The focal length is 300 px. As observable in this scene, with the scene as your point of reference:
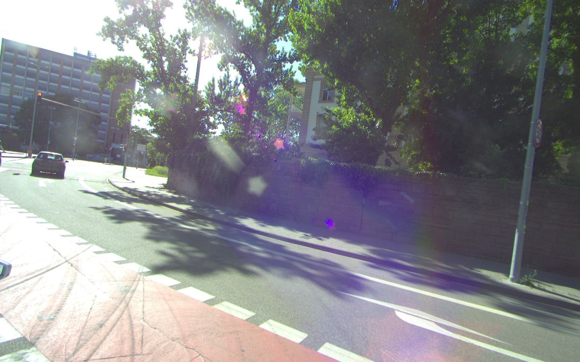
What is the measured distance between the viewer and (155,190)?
1932 centimetres

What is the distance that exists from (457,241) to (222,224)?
7806mm

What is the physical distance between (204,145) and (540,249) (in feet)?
53.4

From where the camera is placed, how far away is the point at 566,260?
322 inches

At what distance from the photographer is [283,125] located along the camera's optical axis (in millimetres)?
45959

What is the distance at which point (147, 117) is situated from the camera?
27.6 m

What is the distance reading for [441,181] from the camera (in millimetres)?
9702

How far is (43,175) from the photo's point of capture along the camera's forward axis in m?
19.6

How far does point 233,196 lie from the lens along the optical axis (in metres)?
14.4

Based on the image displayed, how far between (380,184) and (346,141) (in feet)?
14.9

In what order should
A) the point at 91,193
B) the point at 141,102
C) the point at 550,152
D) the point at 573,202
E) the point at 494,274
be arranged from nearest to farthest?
the point at 494,274
the point at 573,202
the point at 550,152
the point at 91,193
the point at 141,102

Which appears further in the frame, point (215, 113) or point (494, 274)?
point (215, 113)

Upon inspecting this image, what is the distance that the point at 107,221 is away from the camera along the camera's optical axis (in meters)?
8.00

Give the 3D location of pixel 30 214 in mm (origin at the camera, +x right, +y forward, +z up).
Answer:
(-6481, 7396, -611)

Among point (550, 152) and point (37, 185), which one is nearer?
point (550, 152)

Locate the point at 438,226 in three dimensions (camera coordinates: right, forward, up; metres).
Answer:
(4.77, 9.69, -1.17)

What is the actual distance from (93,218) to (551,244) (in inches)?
500

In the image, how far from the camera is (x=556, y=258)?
8.26 metres

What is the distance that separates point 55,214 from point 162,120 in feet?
54.5

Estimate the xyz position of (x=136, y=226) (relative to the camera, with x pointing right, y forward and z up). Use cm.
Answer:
(-416, 800, -96)

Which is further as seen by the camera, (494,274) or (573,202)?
(573,202)

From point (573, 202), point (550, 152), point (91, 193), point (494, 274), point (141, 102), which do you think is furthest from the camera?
point (141, 102)

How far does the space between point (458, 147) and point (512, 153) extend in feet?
5.66
